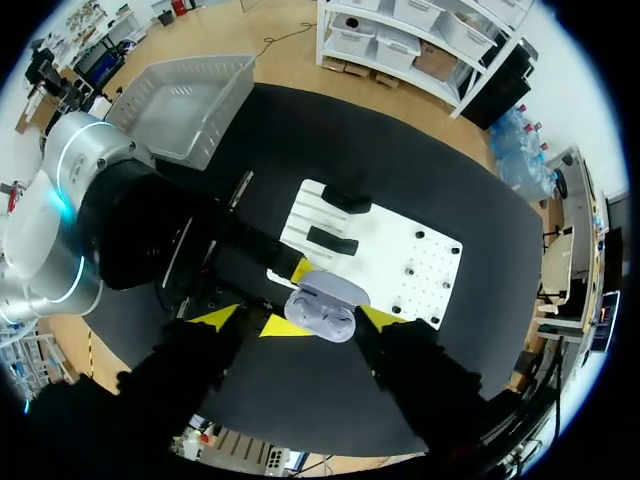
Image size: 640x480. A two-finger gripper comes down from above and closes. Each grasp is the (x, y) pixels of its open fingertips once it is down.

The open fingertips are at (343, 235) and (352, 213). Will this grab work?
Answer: No

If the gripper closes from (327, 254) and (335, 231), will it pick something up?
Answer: Yes

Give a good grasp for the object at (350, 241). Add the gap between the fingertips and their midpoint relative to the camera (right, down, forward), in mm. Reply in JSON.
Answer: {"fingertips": [[325, 256], [335, 228]], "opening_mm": 41, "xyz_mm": [32, 13, 291]}

